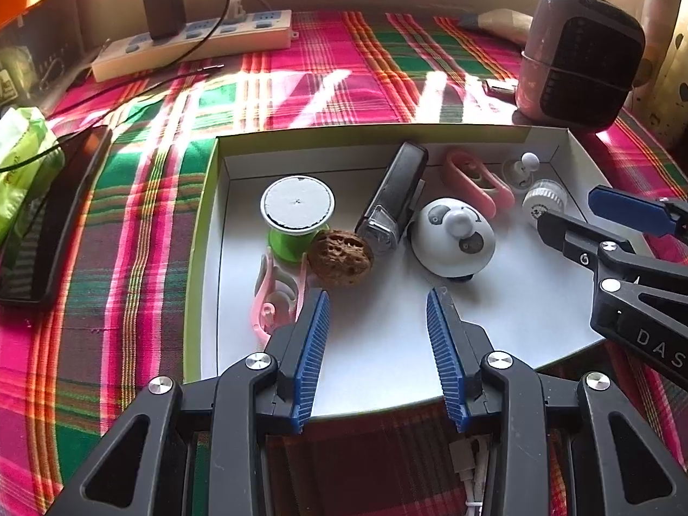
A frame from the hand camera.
> If the white dome gadget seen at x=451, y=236 is tapped gently on its right side as the camera sees it, so it shifts a bit, are the walnut and the white dome gadget closer together or further apart afterwards?
A. closer together B. further apart
A. closer together
> In a horizontally mirrored copy of this shot, the walnut sits on which side of the white dome gadget, right or left?
A. left B. right
B. right
